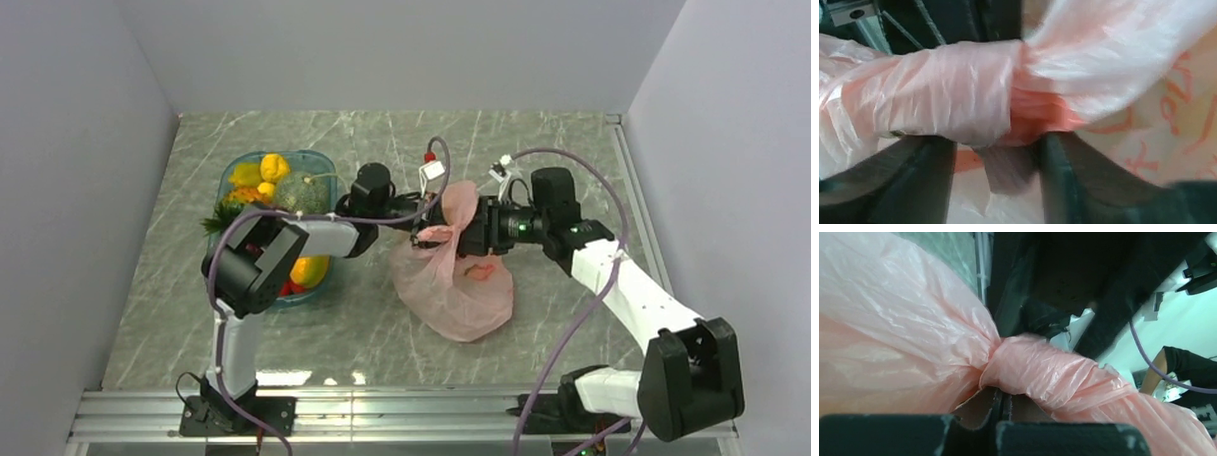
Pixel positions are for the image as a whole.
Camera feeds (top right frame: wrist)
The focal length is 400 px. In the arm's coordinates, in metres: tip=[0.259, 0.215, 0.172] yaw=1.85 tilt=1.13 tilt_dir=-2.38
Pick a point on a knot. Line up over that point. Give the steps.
Knot: at (951, 91)
Where the gripper would land: (995, 112)
Error right in the image ~ 0.018 m, after correcting for the viewing angle (in raw pixels, the point is left of the landing spot)
Error up in the image ~ 0.008 m
Image right, in the arm's axes = (cos(yaw), sin(yaw)) = (cos(1.85), sin(1.85)) = (-0.276, 0.961)
Image up, in the arm's axes = (-sin(yaw), cos(yaw)) = (-0.961, -0.276)
Move = error right * image right + error up * image up = 0.018 * (-0.276, 0.961) + 0.008 * (-0.961, -0.276) = (-0.013, 0.015) m
Target = tip + move = (0.259, 0.215) + (-0.013, 0.015) = (0.246, 0.230) m
Distance to move = sqrt((-0.013)**2 + 0.015**2) = 0.01985 m
Lined up before moving (within 0.02 m)? 0.01985 < 0.02, so yes
